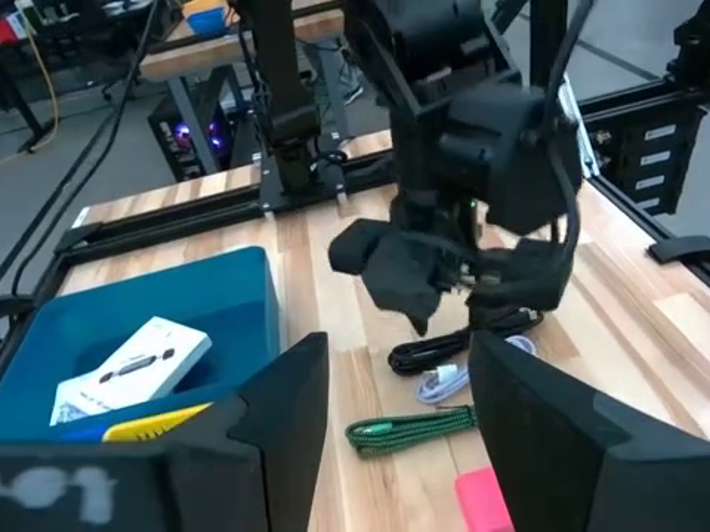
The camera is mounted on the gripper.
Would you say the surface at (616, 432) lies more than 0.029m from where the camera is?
yes

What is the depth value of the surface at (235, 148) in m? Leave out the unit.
2.71

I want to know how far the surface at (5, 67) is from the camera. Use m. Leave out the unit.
4.11

